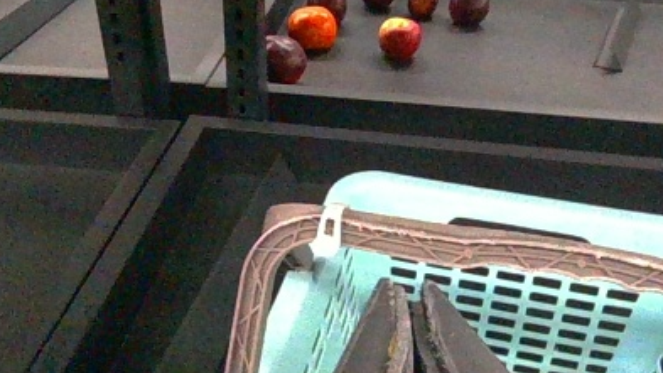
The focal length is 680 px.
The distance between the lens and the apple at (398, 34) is 1162 millimetres.
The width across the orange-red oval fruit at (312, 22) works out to 86 millimetres.
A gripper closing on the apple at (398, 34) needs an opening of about 73 millimetres.
